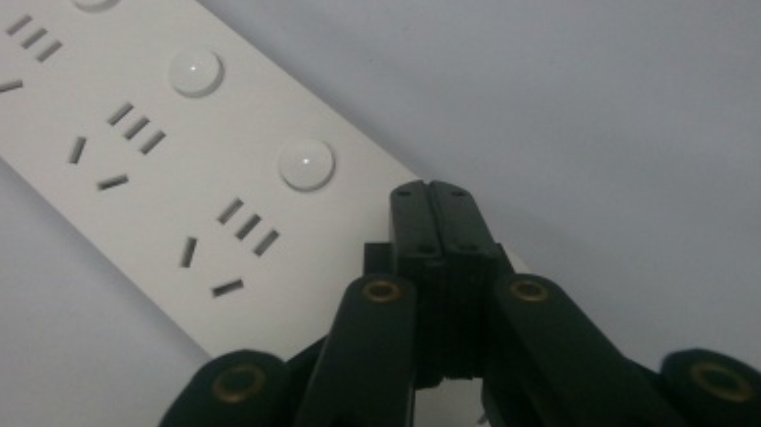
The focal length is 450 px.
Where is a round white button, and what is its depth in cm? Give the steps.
Pixel: (307, 162)
Edges: (279, 165), (334, 165)
Size in pixels = 334 - 279 = 55 px
Physical size: about 1.4 cm
Distance from the camera = focal length * physical size / size in pixels = 450 * 1.4 / 55 = 11.5 cm
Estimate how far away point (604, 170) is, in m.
0.154
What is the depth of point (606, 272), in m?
0.144
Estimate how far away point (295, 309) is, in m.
0.106
